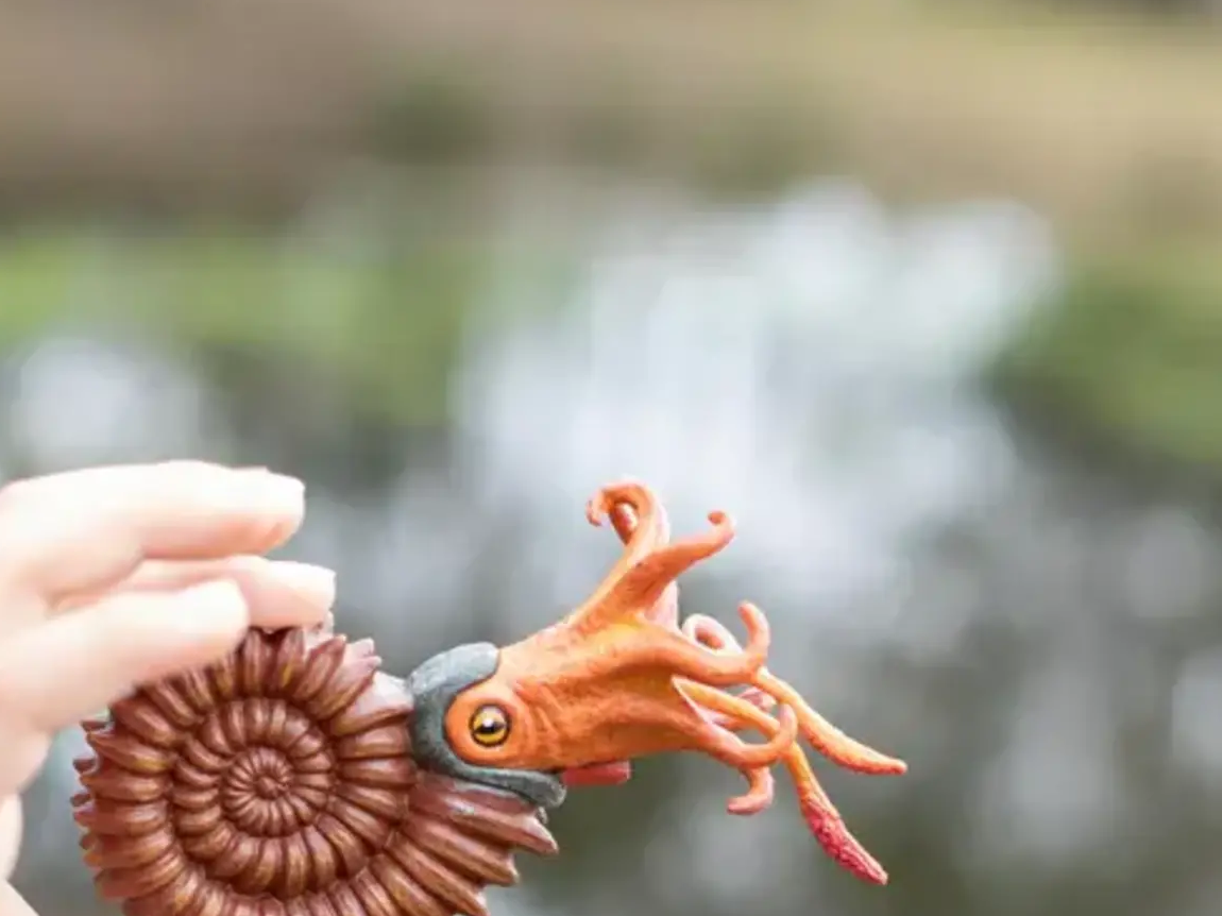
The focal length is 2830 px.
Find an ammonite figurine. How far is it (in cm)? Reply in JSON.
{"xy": [426, 768], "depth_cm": 38.2}
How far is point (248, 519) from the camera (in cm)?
34.8
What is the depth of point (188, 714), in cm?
36.7
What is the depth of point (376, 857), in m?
0.38
